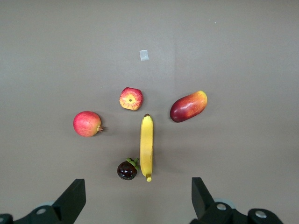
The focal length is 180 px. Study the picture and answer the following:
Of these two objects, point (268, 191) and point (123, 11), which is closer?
point (123, 11)

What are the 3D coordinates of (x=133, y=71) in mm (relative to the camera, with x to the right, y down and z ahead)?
(-52, -131, 553)

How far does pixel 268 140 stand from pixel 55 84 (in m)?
0.70

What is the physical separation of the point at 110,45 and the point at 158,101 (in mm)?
223

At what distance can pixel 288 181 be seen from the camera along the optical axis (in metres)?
0.59

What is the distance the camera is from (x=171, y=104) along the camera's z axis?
0.56 m

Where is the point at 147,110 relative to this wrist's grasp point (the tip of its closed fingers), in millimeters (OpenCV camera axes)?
(1, -72, 406)

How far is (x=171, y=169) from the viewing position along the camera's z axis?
1.958 ft

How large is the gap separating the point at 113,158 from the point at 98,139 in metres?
0.08

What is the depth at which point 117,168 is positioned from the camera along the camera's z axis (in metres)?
0.56

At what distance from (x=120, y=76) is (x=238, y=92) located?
0.37 meters

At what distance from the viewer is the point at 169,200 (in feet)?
2.01

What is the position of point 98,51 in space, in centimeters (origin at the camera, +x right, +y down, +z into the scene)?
(-16.0, -19.1, 54.7)

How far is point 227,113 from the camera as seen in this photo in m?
0.56

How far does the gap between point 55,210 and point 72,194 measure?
0.048ft

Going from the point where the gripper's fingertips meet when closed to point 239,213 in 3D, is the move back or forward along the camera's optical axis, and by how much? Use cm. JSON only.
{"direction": "back", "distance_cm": 5.8}

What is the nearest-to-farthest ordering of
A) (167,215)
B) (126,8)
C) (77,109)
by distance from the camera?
(126,8), (77,109), (167,215)

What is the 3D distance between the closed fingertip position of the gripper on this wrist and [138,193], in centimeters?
49.7

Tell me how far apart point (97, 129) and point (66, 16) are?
1.150ft

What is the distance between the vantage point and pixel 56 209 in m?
0.11

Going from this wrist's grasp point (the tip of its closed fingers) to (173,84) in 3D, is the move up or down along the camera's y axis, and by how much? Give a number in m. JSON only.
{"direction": "up", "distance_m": 0.154}

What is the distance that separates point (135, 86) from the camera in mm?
560

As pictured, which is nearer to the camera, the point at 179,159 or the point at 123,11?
the point at 123,11

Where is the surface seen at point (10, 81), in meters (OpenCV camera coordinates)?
(-0.444, -0.103, 0.568)

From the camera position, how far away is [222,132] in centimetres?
57.3

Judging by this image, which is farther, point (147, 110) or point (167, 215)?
point (167, 215)

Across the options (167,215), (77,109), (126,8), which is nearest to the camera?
(126,8)
